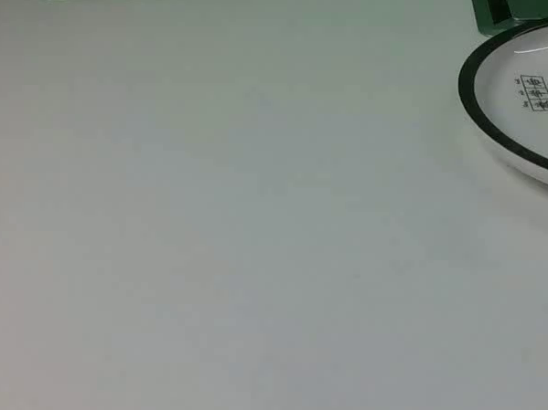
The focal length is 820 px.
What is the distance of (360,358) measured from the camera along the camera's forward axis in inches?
12.11

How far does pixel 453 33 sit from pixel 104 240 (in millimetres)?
270

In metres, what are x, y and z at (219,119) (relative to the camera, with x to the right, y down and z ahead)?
(-0.030, -0.048, 0.459)

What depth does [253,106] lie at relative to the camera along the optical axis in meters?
0.469

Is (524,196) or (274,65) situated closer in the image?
(524,196)

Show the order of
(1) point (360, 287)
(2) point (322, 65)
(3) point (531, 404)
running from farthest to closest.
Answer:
1. (2) point (322, 65)
2. (1) point (360, 287)
3. (3) point (531, 404)

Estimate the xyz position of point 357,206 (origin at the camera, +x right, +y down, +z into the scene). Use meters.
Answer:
(0.039, 0.001, 0.383)

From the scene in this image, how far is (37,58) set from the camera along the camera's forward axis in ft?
1.768

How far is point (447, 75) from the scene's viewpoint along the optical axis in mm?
478

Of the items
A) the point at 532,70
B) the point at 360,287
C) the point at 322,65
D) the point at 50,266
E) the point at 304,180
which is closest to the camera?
the point at 360,287

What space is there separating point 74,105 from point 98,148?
0.177 ft

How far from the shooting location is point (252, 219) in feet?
1.255

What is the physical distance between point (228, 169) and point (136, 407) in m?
0.149

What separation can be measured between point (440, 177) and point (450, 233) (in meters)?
0.043

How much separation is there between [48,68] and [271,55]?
139 millimetres

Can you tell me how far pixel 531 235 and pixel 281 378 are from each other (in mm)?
131

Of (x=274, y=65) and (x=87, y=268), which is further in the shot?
(x=274, y=65)

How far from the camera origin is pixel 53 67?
52.7 centimetres

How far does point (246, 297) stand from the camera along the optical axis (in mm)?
341

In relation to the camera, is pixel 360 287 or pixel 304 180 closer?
pixel 360 287

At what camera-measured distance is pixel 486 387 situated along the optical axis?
290 millimetres

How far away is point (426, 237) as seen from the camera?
1.183 ft

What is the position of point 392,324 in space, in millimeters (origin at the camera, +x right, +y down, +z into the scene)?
(46, 47, 320)
